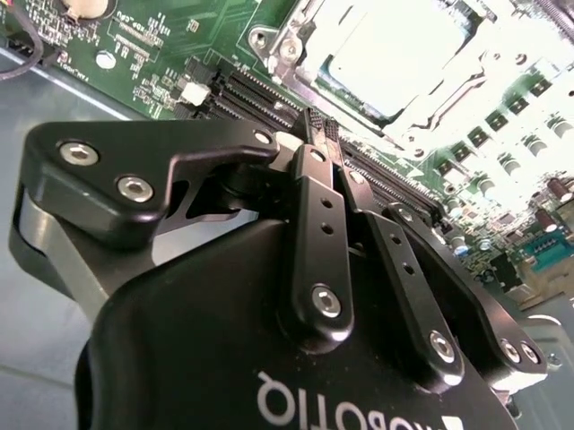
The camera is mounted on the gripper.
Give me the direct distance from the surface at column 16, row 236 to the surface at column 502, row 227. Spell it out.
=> nine inches
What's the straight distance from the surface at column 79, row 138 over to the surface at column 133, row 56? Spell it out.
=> four inches
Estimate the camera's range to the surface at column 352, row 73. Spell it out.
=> six inches
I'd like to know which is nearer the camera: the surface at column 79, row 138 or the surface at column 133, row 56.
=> the surface at column 79, row 138
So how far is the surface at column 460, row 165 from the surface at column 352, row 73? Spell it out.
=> three inches
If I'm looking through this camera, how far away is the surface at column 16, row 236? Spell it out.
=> three inches
